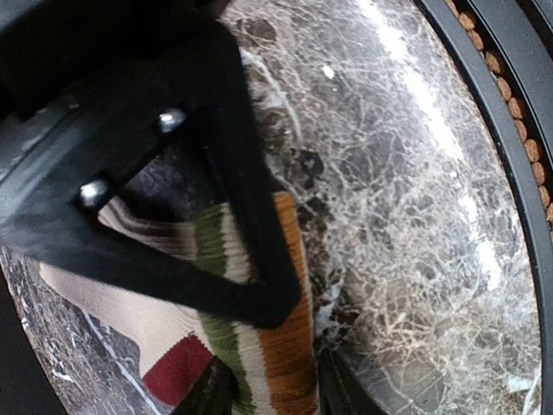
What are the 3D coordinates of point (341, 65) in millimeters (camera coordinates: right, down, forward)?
(25, -49, 91)

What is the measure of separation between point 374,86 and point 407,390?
11.4 centimetres

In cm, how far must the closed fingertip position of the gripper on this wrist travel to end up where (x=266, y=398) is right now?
1.3

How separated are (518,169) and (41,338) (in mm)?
329

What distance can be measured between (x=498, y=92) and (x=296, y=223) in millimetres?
83

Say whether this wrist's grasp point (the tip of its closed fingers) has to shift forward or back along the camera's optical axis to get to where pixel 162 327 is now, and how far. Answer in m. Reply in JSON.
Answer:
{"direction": "forward", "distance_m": 0.029}

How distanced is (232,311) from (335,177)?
5.3 cm

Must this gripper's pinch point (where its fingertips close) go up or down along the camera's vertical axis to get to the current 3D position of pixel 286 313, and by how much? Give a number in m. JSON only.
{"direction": "up", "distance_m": 0.023}

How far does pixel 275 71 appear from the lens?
99mm

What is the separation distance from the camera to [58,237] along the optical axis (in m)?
0.045

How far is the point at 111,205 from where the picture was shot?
0.131 meters

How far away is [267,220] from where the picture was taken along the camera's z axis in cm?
7.8

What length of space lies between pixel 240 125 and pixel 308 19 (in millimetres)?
59

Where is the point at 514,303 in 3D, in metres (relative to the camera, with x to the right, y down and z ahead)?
(0.088, 0.034, 0.077)

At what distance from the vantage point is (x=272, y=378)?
81 mm

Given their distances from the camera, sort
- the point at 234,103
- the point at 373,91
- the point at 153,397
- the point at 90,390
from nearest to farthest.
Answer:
the point at 234,103
the point at 373,91
the point at 153,397
the point at 90,390

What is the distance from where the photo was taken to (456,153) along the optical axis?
0.082 meters

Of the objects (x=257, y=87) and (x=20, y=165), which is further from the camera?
(x=257, y=87)

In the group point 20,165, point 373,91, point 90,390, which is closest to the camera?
point 20,165

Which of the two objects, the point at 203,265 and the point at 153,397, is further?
the point at 153,397

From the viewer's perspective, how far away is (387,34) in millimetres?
84

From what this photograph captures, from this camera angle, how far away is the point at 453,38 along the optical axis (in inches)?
3.01

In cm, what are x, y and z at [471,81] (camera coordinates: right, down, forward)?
(6.7, -4.2, 7.7)

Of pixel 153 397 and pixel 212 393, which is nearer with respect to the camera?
pixel 212 393

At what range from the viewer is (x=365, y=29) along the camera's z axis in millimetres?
87

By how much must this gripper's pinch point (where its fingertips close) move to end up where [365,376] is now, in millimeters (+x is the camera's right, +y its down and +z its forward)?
(35, 11, 6)

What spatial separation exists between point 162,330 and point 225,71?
0.112 m
